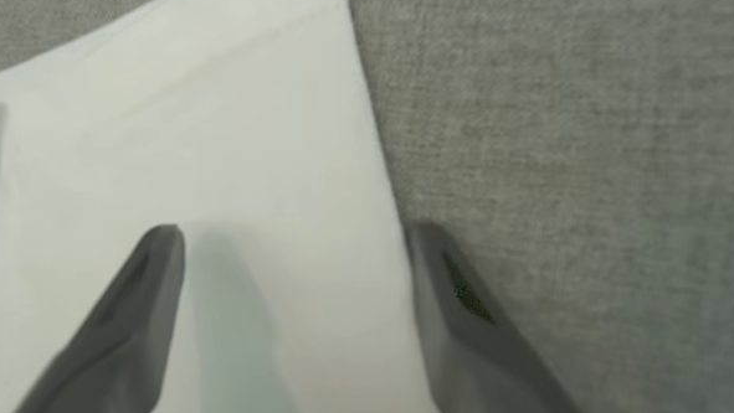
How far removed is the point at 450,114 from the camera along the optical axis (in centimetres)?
9.8

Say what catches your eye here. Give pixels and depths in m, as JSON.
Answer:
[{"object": "white sleeve", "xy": [123, 114], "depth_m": 0.114}]

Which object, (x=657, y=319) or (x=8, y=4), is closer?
(x=657, y=319)

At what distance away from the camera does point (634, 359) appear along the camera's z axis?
8.7cm

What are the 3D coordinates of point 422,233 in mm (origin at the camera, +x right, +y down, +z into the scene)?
(8, 4, 94)

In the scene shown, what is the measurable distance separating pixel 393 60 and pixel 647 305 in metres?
0.051

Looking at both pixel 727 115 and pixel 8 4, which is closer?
pixel 727 115

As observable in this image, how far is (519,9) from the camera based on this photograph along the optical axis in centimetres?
9.8

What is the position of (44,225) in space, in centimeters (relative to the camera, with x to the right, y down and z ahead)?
(-6.4, 0.4, 11.5)

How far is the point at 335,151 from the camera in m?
0.103

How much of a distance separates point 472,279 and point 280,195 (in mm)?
36

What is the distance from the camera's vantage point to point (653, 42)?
0.092 metres

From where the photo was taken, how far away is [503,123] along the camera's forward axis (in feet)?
0.313

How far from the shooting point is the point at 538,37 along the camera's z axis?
0.315 feet

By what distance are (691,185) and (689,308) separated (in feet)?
0.053

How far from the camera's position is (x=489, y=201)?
0.310 ft
